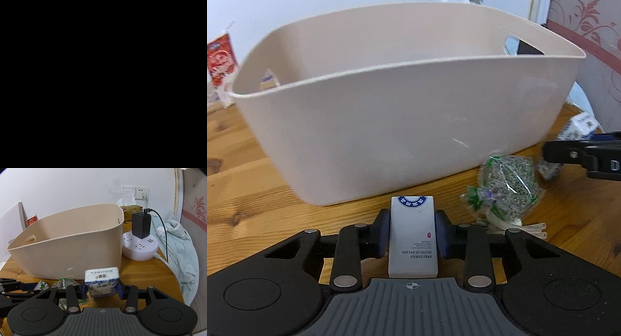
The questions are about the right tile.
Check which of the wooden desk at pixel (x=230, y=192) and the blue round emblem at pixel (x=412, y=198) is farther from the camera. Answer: It's the wooden desk.
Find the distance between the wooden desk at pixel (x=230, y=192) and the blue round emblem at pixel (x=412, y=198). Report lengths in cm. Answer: Close to 20.6 cm.
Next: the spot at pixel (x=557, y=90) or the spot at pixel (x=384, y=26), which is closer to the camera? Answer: the spot at pixel (x=557, y=90)
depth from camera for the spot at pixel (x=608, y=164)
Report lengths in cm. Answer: Looks like 9.4 cm.
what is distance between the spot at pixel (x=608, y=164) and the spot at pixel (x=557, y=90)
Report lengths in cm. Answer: Best guess: 9.0 cm.
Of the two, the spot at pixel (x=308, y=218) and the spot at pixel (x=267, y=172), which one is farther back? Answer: It would be the spot at pixel (x=267, y=172).
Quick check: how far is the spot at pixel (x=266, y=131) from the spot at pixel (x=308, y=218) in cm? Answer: About 9.9 cm, straight-line.
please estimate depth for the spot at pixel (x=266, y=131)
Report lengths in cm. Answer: Its depth is about 10.3 cm.
